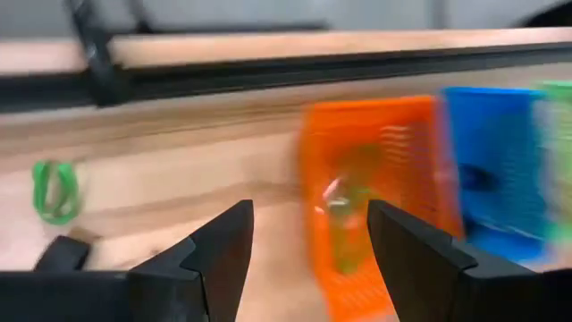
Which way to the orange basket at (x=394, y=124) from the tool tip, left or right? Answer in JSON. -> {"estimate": "right"}
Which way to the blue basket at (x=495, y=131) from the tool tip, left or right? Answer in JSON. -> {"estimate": "right"}
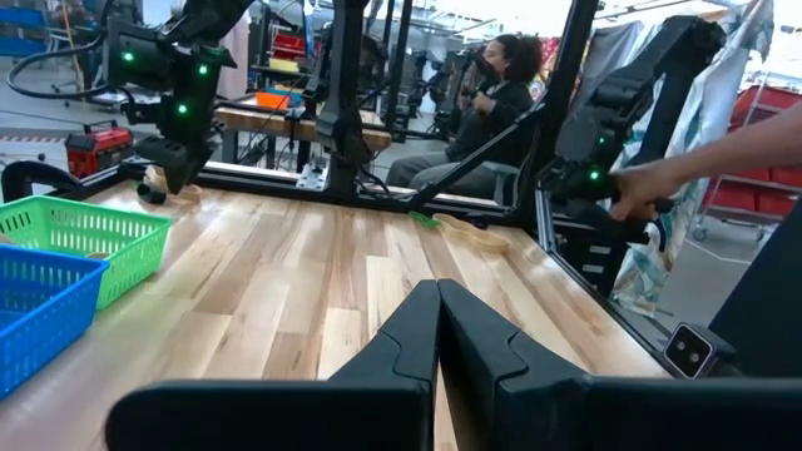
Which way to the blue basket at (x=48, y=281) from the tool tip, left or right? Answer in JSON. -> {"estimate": "left"}
